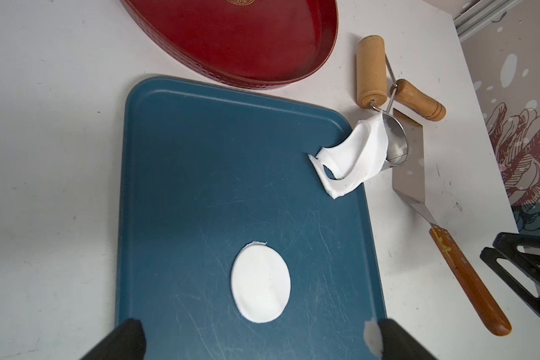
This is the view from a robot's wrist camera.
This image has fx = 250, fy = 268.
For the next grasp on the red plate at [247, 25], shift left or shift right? Left.
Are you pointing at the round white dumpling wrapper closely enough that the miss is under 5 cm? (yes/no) No.
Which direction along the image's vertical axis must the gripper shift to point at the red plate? Up.
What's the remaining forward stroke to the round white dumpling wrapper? 11.6 cm.
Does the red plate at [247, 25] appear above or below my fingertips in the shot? Above.
